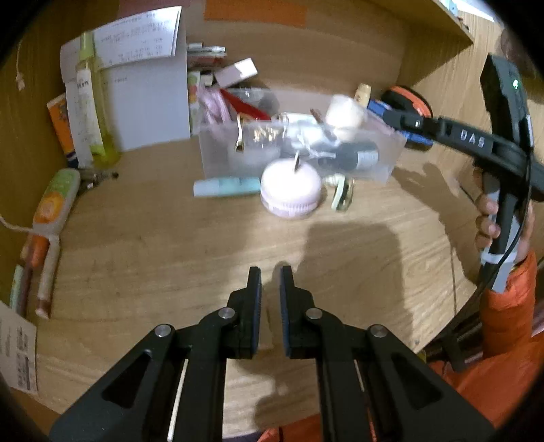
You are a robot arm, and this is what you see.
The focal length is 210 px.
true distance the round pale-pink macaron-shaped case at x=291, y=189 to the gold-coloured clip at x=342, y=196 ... 6.4 centimeters
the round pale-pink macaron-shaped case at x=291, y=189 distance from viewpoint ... 18.4 centimeters
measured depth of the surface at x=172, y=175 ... 23.4 centimeters
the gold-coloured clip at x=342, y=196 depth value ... 21.1 centimeters
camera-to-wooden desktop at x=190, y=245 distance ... 17.1 centimeters
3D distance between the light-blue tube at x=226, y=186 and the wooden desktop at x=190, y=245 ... 7.3 centimeters
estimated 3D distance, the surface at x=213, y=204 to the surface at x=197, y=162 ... 8.7 centimeters
